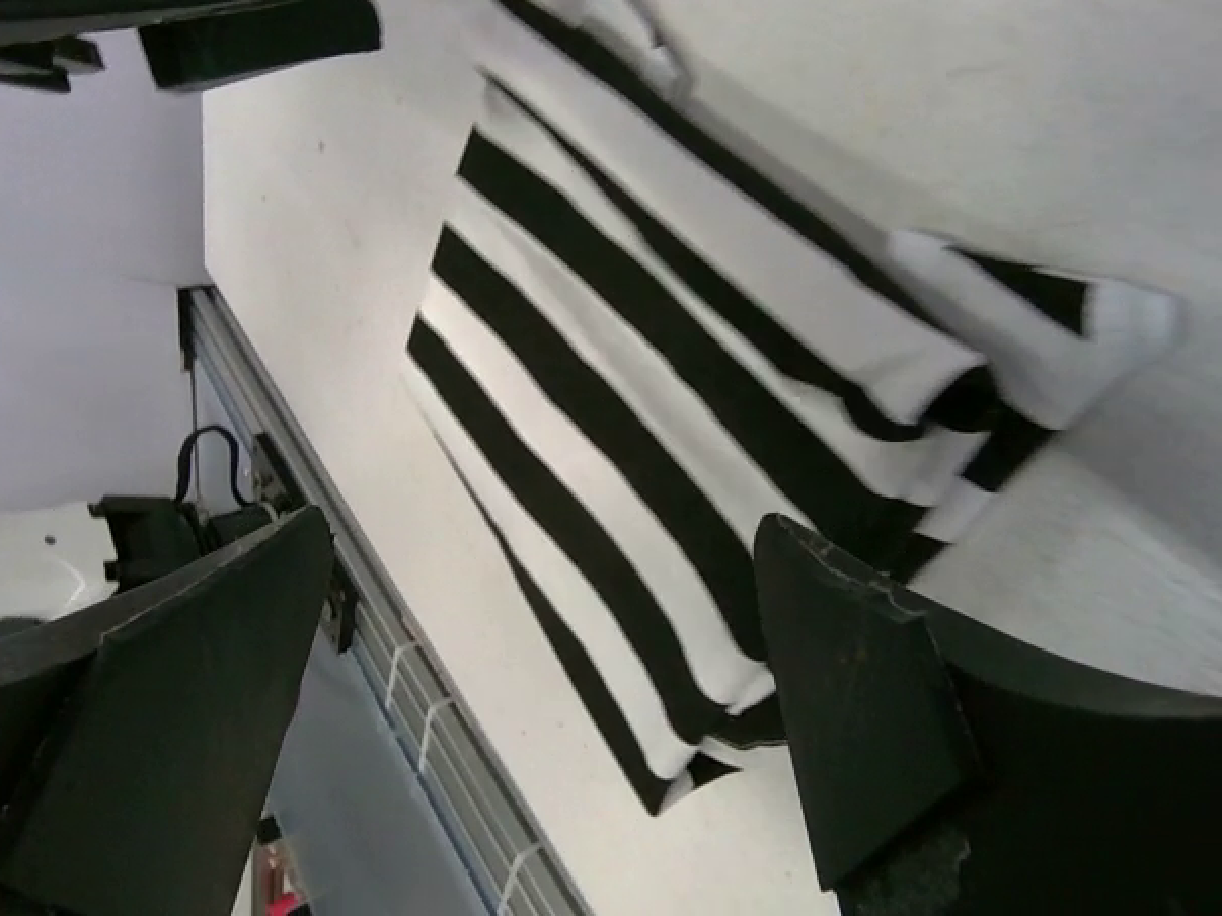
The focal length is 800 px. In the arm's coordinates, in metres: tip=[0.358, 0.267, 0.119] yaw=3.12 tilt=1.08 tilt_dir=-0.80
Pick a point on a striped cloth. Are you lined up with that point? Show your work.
Striped cloth: pixel (661, 359)
Where the gripper would land if it went straight down: (812, 467)
Error right in the image: about -0.055 m
Error up in the image: about 0.021 m
Image right, in the arm's axes = (cos(yaw), sin(yaw)) = (cos(3.12), sin(3.12)) = (-1.000, 0.022)
Image up, in the arm's axes = (-sin(yaw), cos(yaw)) = (-0.022, -1.000)
Move = error right * image right + error up * image up = -0.055 * (-1.000, 0.022) + 0.021 * (-0.022, -1.000) = (0.055, -0.022) m
Goal = tip + move = (0.358, 0.267) + (0.055, -0.022) = (0.413, 0.245) m
Length of the move = sqrt(0.055^2 + (-0.022)^2) = 0.059 m
Lined up (within 0.02 m)? 0.059 >= 0.02, so no
